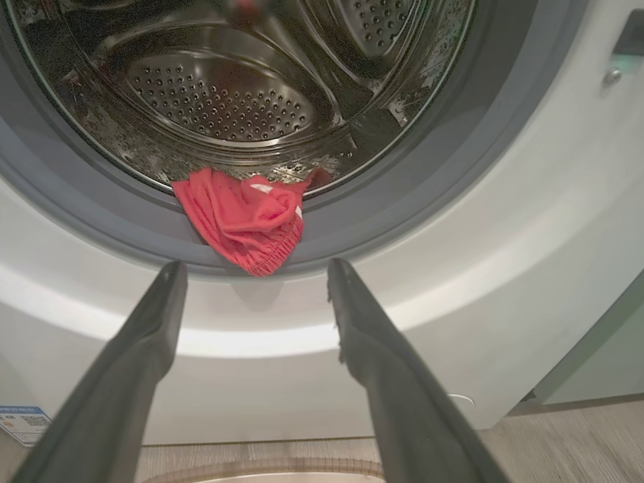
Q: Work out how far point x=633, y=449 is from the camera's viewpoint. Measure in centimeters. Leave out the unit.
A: 53.8
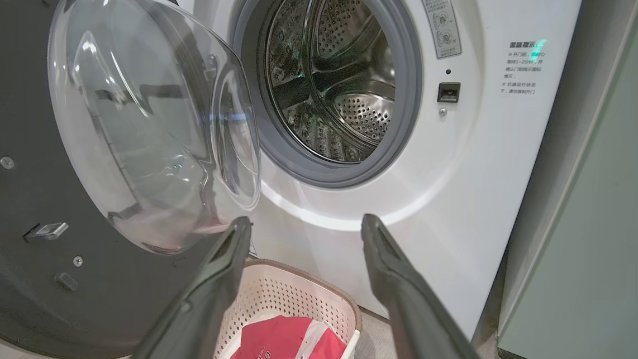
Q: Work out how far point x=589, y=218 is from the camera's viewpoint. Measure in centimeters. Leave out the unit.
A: 29.9
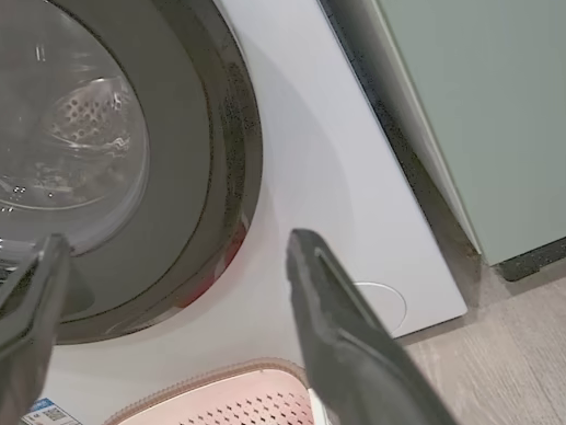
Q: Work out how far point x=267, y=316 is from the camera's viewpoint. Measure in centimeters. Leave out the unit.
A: 63.8
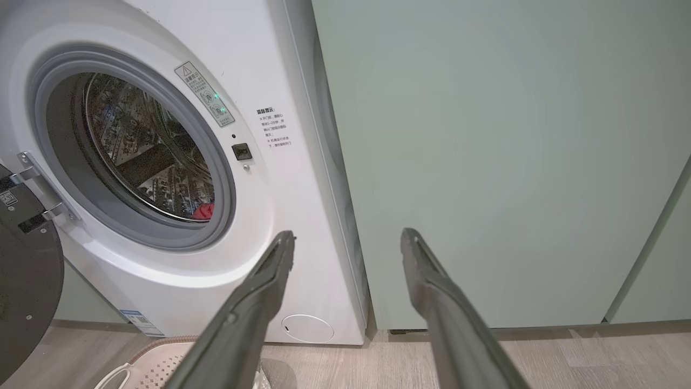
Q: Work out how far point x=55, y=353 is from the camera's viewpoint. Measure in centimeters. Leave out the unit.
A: 74.4
